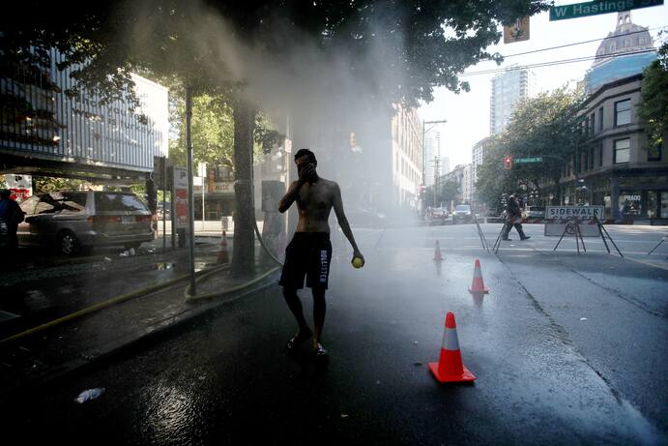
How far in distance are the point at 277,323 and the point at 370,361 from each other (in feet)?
4.61

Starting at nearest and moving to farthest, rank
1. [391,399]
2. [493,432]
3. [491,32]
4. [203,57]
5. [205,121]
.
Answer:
[493,432] → [391,399] → [203,57] → [491,32] → [205,121]

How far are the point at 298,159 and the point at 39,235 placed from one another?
892 cm

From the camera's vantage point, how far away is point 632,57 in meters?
56.3

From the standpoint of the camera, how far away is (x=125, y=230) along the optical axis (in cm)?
934

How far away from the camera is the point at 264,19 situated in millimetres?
5773

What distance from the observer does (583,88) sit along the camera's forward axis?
36.9m

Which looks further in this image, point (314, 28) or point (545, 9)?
point (545, 9)

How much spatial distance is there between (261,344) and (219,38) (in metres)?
4.45

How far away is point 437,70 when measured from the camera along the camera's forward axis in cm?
941

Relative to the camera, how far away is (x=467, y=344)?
3611mm

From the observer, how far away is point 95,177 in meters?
11.9

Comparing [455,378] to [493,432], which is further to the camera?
[455,378]

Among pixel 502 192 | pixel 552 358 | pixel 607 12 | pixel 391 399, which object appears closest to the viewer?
pixel 391 399

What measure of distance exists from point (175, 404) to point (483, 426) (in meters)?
1.94

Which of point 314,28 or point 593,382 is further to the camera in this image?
point 314,28

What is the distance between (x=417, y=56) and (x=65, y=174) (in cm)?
1004

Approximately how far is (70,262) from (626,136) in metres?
36.4

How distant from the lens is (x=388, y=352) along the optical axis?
3395 millimetres

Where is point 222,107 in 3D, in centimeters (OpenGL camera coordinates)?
(-242, 251, -841)

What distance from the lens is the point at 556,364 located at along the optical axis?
3137 mm

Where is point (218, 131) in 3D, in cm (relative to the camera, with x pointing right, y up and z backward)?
(-821, 656, -2753)

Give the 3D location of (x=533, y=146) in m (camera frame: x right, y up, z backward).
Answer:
(18.54, 7.11, -35.91)
